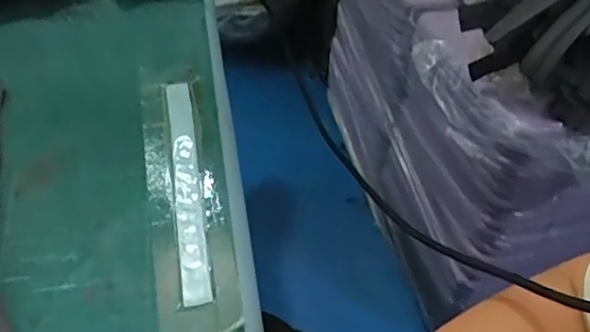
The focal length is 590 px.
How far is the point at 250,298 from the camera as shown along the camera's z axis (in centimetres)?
39.1

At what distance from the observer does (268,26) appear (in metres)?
1.53

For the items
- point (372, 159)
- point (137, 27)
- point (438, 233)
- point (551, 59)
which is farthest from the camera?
point (372, 159)

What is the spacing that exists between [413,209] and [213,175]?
725 millimetres

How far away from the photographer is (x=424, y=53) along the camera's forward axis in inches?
40.72

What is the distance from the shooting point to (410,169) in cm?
111.5

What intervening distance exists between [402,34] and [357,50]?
19.8cm

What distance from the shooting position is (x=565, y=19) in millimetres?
821

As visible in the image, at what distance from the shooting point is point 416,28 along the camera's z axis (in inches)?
40.84

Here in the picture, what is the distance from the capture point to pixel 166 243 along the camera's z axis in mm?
409

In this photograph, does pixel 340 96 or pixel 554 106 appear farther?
pixel 340 96

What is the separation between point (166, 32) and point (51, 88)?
12.0cm

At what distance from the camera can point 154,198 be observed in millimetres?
433

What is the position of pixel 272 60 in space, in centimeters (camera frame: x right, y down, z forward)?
(-6.4, -29.6, 165.4)

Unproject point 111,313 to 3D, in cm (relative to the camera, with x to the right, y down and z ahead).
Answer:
(-11.9, 9.5, 37.8)

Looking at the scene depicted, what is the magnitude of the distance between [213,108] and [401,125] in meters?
0.69

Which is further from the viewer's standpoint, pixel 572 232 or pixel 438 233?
pixel 438 233

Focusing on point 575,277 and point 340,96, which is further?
point 340,96

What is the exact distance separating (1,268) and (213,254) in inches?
5.66

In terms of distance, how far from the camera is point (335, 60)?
1.43 meters

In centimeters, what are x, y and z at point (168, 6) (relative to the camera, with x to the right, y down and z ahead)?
(-12.9, -16.2, 59.3)

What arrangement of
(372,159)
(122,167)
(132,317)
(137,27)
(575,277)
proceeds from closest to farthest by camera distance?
(575,277) < (132,317) < (122,167) < (137,27) < (372,159)

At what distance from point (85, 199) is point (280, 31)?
119.9 cm
